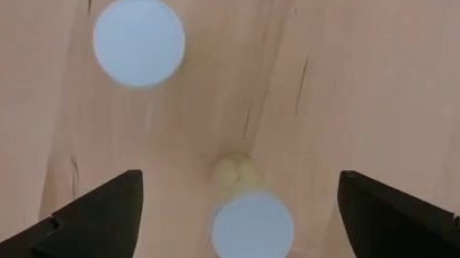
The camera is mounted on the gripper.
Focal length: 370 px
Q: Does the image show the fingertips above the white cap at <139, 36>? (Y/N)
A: N
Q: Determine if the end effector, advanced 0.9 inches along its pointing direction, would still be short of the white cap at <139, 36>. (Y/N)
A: N
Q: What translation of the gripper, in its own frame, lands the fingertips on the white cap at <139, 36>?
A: left 1.2 inches, up 1.6 inches, forward 0.4 inches
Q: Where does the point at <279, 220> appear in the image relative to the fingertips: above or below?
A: below
